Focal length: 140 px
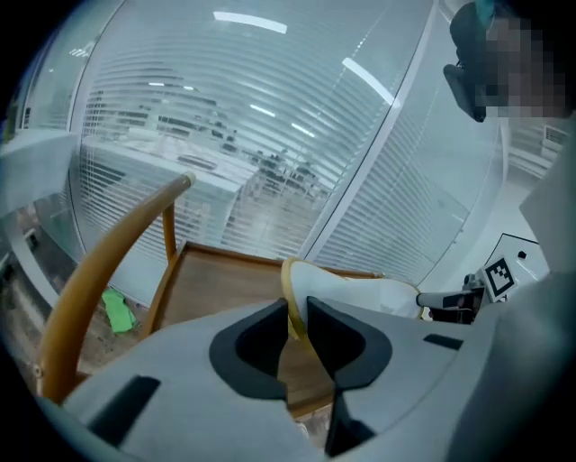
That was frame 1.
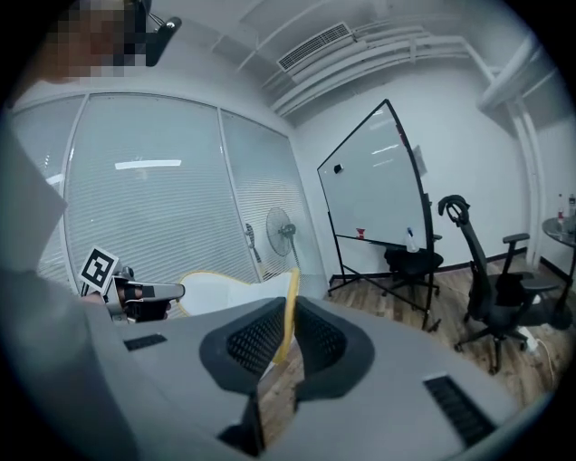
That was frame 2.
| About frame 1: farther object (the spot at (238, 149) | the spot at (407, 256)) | the spot at (407, 256) |
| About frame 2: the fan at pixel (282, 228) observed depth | 53 inches |
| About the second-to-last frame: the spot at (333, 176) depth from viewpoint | 14 inches |
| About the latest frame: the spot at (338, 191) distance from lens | 53 inches |
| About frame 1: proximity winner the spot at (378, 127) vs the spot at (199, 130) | the spot at (199, 130) |
